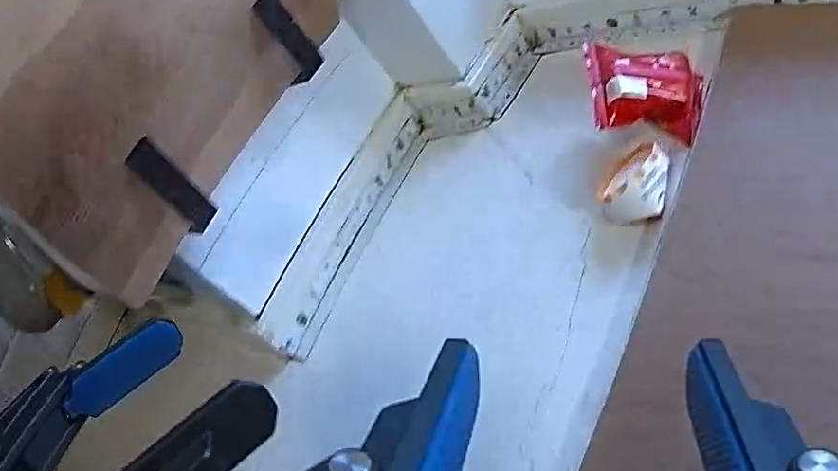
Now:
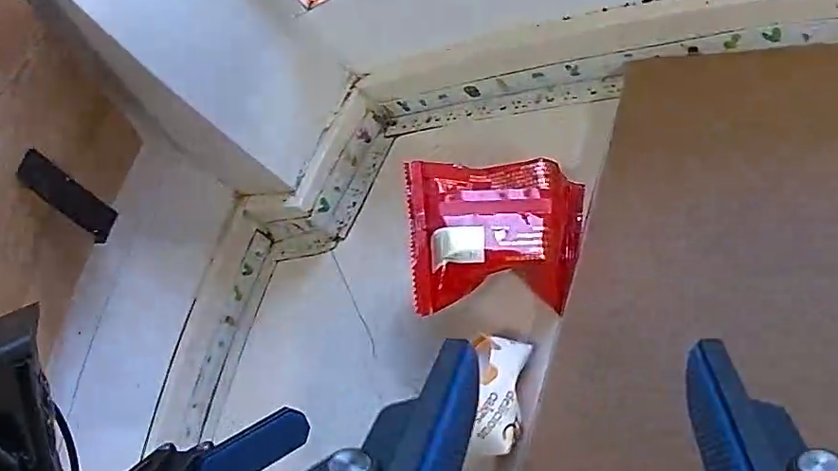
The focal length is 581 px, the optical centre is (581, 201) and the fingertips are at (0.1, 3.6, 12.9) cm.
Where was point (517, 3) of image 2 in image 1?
out of view
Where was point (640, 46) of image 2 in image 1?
out of view
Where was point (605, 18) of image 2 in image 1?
out of view
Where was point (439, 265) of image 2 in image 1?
[613, 99]
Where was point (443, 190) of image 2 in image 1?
[611, 60]
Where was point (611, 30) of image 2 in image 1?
out of view
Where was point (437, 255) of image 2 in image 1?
[611, 93]
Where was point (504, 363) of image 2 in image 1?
[658, 162]
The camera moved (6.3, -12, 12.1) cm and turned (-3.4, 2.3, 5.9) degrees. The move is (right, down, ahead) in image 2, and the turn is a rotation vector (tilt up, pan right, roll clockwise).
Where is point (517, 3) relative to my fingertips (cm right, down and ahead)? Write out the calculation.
In image 1: out of view, so can't triangulate
Depth ~ 32.8 cm
Right of the camera ~ -3.8 cm
Down from the camera ~ -11.7 cm
Offset = (right, down, depth) - fingertips = (-3.8, -11.7, 32.8) - (0.1, 3.6, 12.9) = (-3.9, -15.3, 19.9) cm
Between the fingers? no
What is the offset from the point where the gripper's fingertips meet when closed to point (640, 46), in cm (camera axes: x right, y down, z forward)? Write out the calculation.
In image 1: out of view, so can't triangulate
Depth ~ 32.0 cm
Right of the camera ~ 3.3 cm
Down from the camera ~ -8.8 cm
Offset = (right, down, depth) - fingertips = (3.3, -8.8, 32.0) - (0.1, 3.6, 12.9) = (3.2, -12.4, 19.1) cm
Between the fingers? no
